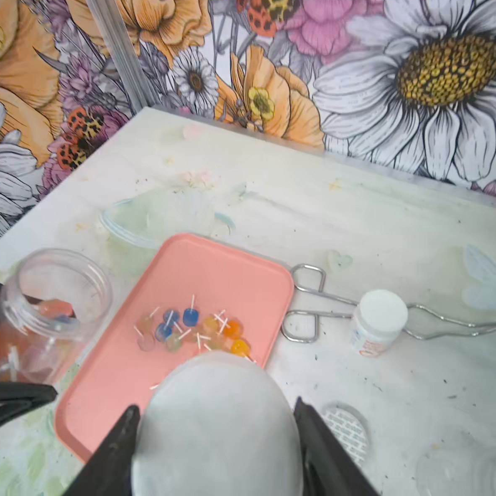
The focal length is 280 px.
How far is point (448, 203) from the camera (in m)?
0.409
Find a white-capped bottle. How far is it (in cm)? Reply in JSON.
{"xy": [379, 316], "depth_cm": 26.8}
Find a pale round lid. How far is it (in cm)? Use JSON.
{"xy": [213, 454], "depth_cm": 8.0}
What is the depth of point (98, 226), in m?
0.533
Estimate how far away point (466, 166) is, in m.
0.418
